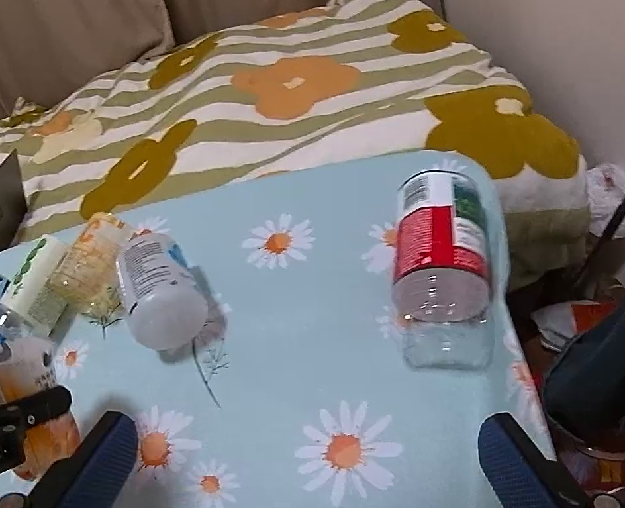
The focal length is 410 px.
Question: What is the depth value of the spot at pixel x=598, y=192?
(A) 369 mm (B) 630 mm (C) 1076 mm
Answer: B

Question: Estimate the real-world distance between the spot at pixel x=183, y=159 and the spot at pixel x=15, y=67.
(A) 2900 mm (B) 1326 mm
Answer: B

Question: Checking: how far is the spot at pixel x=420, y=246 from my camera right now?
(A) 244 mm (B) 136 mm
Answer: A

